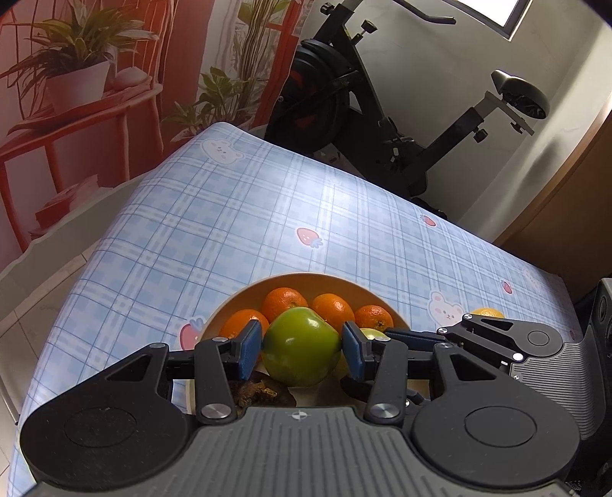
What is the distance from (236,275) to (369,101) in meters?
0.767

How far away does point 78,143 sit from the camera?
36.3cm

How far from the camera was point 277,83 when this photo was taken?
0.732 meters

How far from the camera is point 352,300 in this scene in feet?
0.714

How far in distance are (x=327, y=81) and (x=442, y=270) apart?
72.3cm

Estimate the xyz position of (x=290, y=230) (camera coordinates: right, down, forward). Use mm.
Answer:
(-13, -25, 268)

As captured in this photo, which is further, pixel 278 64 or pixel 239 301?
pixel 278 64

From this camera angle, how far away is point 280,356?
0.398ft

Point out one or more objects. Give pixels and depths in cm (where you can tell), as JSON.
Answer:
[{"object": "exercise bike", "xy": [379, 115]}, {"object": "green apple", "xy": [302, 346], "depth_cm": 12.1}, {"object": "tan bowl", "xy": [306, 277], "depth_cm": 20.8}]

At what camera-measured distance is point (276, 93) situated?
0.776 m

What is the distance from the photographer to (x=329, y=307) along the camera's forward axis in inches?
7.50

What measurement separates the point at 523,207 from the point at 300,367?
675mm

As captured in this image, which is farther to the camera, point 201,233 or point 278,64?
point 278,64

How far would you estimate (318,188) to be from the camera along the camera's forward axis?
326 millimetres

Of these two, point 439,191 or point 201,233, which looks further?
point 439,191

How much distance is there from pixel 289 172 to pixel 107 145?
0.397m

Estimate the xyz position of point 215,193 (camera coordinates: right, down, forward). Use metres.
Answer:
(-0.087, -0.063, 0.264)

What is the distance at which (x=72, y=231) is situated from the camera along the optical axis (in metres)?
0.466
